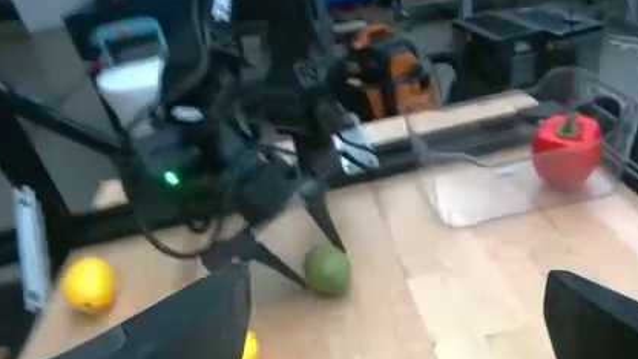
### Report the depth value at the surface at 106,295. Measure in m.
0.580

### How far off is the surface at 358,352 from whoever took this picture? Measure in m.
0.457

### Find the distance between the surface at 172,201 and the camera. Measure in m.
0.478

